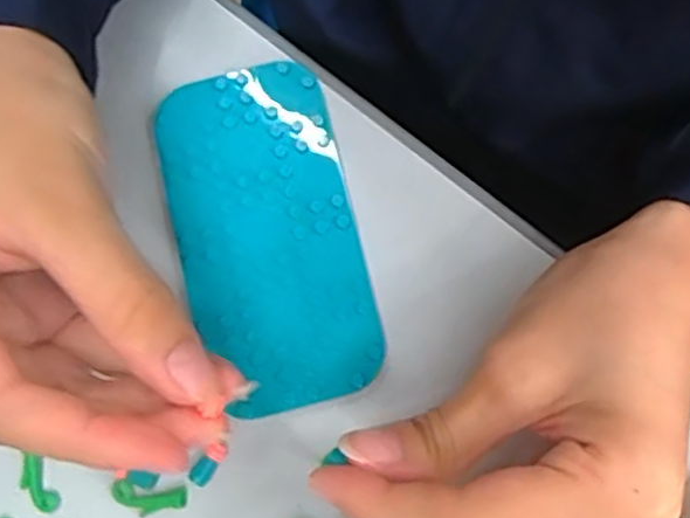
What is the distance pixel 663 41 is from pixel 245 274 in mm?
164

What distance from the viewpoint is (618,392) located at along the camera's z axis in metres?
0.19

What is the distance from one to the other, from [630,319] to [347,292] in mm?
107

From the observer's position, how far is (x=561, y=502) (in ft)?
0.59

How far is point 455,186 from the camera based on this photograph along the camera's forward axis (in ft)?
0.93

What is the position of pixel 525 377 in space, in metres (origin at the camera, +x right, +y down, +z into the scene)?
(0.049, 0.032, 0.202)

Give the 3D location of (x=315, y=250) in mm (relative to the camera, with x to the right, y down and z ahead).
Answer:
(-10, -3, 278)

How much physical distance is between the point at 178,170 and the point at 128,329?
0.11 m

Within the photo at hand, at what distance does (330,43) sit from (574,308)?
0.20m

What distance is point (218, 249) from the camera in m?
0.28

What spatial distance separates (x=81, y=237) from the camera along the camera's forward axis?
0.20 m

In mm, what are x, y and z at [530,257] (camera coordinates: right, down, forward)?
(67, 0, 272)

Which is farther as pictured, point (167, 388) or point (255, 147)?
point (255, 147)

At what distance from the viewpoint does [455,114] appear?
1.064ft

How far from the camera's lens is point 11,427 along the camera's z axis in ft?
0.59

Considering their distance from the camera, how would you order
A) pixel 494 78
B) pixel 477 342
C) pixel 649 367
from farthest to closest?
1. pixel 494 78
2. pixel 477 342
3. pixel 649 367

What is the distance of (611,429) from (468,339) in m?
0.09

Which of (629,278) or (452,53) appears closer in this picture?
(629,278)

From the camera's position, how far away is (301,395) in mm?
269

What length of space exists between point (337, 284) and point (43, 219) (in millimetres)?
108

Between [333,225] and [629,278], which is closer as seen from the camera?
[629,278]

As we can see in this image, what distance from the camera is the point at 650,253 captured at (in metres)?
0.21

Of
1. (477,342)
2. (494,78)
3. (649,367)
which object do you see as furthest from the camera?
(494,78)
